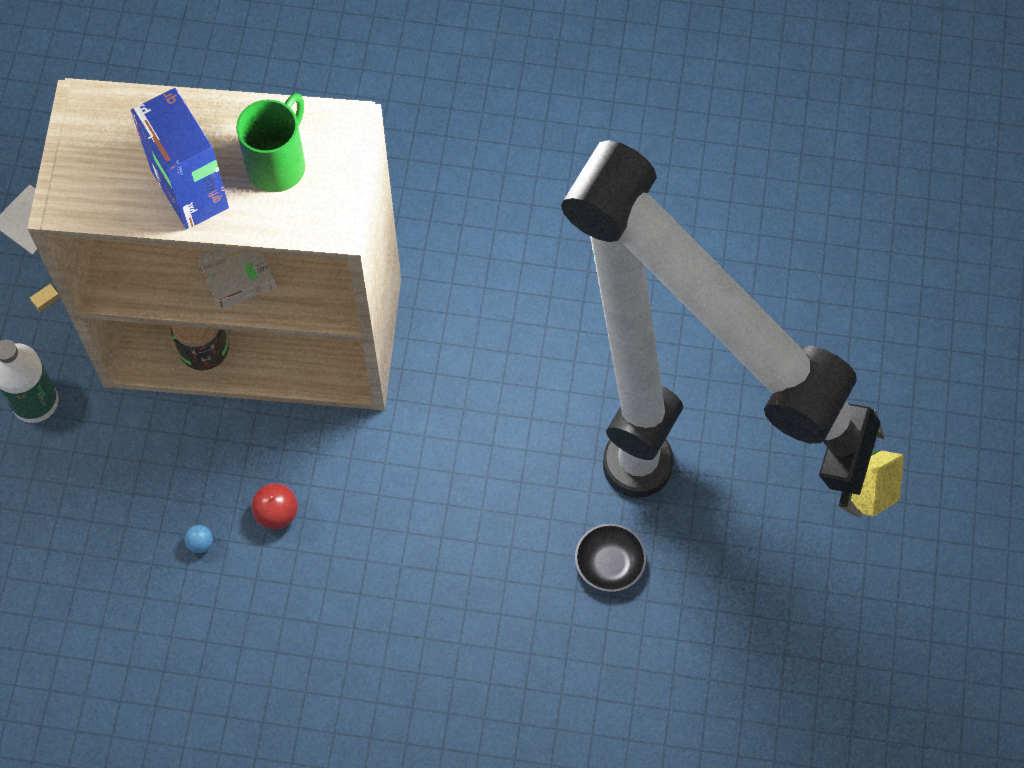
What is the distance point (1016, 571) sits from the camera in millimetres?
2838

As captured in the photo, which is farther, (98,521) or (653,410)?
(98,521)

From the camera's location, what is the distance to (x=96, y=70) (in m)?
3.167

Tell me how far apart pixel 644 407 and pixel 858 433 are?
1.161 feet

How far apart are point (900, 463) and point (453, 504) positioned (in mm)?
674

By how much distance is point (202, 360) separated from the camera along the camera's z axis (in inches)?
114.38

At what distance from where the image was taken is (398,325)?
2.991 m

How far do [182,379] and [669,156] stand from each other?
82.6 cm

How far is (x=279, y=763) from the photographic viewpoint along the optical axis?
273.1 centimetres

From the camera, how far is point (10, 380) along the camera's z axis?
2.802 meters

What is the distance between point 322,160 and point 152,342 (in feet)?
1.876

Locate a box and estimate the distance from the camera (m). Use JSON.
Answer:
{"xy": [180, 158], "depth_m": 2.351}

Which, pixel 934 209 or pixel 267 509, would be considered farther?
pixel 934 209

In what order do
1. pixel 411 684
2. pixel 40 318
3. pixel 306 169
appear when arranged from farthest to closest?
pixel 40 318, pixel 411 684, pixel 306 169

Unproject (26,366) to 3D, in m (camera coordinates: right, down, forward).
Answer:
(-0.683, -0.025, 2.803)

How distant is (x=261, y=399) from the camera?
9.648 ft

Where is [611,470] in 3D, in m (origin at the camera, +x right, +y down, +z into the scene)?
(0.143, 0.124, 2.862)

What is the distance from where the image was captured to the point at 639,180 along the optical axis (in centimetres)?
220.3

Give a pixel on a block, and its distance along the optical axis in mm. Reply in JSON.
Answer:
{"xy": [45, 297], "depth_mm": 2993}
